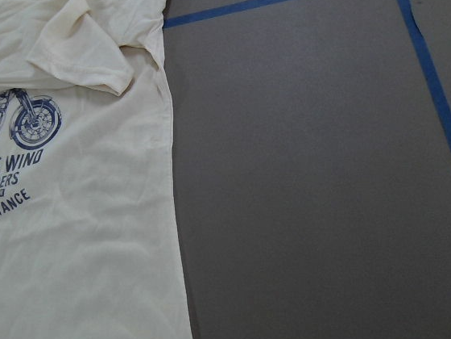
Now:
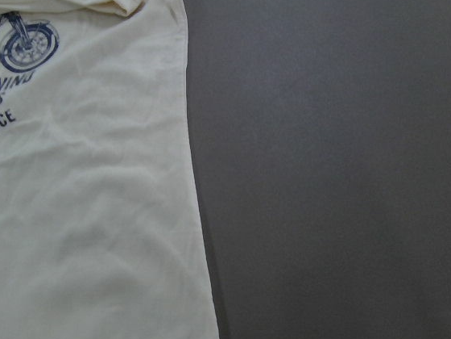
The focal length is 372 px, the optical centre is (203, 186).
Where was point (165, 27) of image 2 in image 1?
[153, 104]
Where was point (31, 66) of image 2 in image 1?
[39, 143]
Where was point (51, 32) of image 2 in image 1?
[54, 109]
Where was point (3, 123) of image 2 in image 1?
[20, 201]
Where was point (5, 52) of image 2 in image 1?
[15, 128]
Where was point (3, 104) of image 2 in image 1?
[18, 184]
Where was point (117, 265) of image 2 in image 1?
[119, 330]
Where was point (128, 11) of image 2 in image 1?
[119, 92]
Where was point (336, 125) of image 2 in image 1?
[299, 204]
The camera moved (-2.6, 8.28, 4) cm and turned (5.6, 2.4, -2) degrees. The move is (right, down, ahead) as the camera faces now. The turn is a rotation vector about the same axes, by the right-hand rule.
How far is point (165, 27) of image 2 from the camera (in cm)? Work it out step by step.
Match in image 1: (153, 104)
Lens distortion: small
Corrected for the turn = (153, 104) rotated by (-5.6, -2.4, 2) degrees = (140, 139)
Shift in y = 139 - 27 = 112 px
Pixels from centre = 139 - 186 = -47 px
Depth = (focal length · move down - pixels from centre · move ahead) / shift = (372 · 8.28 - (-47) · 4) / 112 = (3080.16 - (-188)) / 112 = 3268.16 / 112 = 29.2 cm
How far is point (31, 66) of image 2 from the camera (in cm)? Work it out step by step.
Match in image 1: (39, 143)
Lens distortion: small
Corrected for the turn = (39, 143) rotated by (-5.6, -2.4, 2) degrees = (22, 173)
Shift in y = 173 - 66 = 107 px
Pixels from centre = 173 - 186 = -13 px
Depth = (focal length · move down - pixels from centre · move ahead) / shift = (372 · 8.28 - (-13) · 4) / 107 = (3080.16 - (-52)) / 107 = 3132.16 / 107 = 29.3 cm
